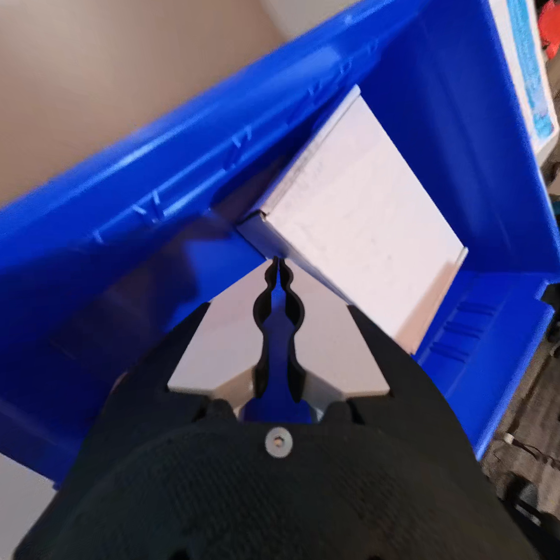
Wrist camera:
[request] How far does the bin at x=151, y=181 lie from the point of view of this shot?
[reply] 7.6 centimetres
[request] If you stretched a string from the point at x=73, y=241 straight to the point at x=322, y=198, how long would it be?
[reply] 11.6 centimetres
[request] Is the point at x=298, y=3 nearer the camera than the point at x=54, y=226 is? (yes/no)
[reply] no
